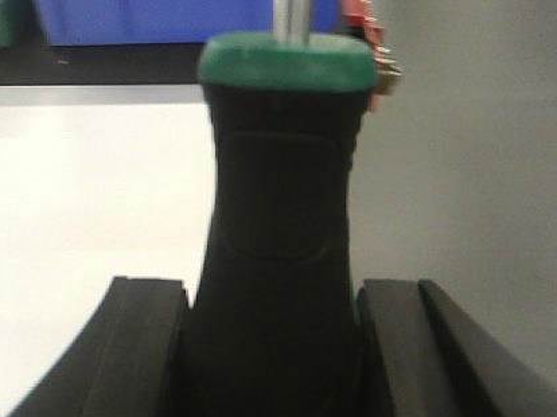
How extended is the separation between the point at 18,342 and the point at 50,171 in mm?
281

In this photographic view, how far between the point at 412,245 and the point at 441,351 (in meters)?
1.643

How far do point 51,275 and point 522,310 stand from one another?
1151 mm

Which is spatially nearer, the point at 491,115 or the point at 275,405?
the point at 275,405

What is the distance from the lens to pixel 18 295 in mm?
675

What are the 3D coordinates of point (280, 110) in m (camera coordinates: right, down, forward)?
(0.000, -0.013, 0.087)

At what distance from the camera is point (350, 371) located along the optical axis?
106 mm

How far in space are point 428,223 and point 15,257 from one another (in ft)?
4.112

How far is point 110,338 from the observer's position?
9.6 cm

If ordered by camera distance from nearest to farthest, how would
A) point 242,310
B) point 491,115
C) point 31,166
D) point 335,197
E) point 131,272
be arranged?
point 335,197, point 242,310, point 131,272, point 31,166, point 491,115

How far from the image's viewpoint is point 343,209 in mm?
85

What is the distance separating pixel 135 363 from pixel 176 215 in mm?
549

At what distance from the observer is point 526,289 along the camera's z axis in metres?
1.575

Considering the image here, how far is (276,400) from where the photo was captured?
0.105 meters

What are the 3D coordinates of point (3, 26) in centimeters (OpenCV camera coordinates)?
(-38.7, -25.7, 92.1)

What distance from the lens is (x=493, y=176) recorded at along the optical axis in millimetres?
1938

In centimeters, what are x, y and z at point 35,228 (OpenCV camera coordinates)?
(-27.5, 2.1, 75.9)

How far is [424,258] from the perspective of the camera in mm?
1662

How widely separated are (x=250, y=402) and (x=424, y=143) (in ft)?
6.780

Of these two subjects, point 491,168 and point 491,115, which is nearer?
point 491,168

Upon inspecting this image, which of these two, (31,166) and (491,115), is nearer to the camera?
(31,166)

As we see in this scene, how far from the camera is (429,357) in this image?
0.315 feet

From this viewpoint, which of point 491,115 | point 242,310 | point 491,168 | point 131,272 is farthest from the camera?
point 491,115
